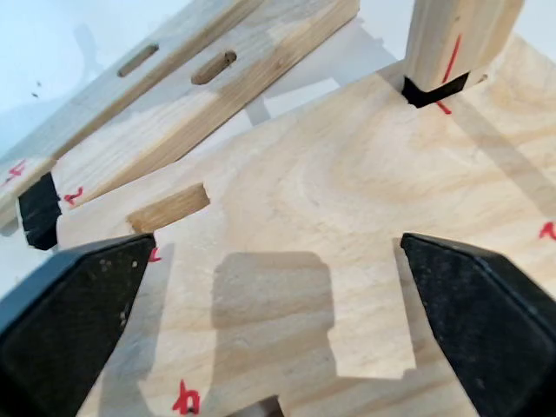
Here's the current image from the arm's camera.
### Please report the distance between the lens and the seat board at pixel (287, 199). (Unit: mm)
roughly 106 millimetres

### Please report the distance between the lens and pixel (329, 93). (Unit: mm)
roughly 133 millimetres

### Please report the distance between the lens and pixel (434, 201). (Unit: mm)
roughly 106 millimetres

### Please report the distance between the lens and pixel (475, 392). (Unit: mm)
roughly 65 millimetres

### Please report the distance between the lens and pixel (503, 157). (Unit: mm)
roughly 106 millimetres

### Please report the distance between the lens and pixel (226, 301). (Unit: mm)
roughly 96 millimetres

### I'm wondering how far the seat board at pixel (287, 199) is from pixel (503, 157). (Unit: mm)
roughly 89 millimetres

